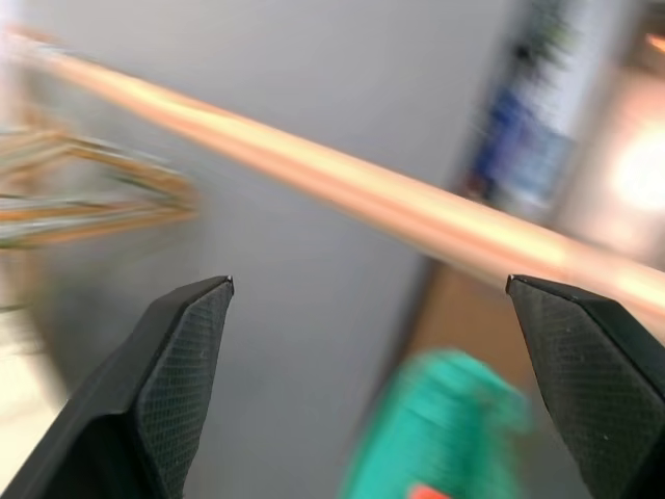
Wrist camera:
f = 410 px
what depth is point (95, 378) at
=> 2.5 inches
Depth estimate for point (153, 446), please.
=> 2.5 inches
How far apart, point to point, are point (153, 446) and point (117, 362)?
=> 0.6 inches
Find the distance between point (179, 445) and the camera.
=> 2.8 inches
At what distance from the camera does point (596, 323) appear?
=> 2.9 inches
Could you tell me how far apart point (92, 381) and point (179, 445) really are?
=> 0.8 inches
